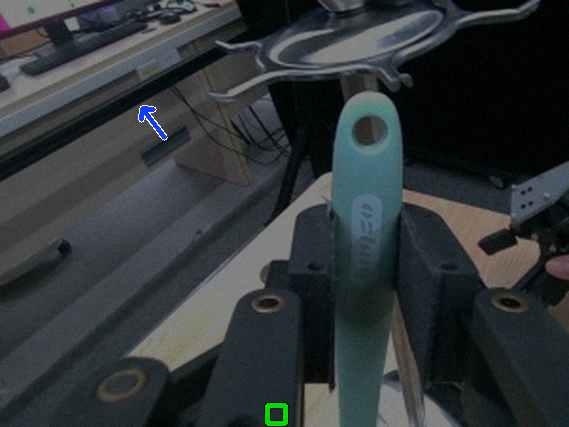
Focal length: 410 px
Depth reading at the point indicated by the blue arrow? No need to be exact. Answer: The depth is 152 cm.
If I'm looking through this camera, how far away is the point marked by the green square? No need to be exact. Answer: The camera is 5 cm from the point marked by the green square.
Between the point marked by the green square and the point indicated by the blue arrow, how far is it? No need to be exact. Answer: Around 160 cm.
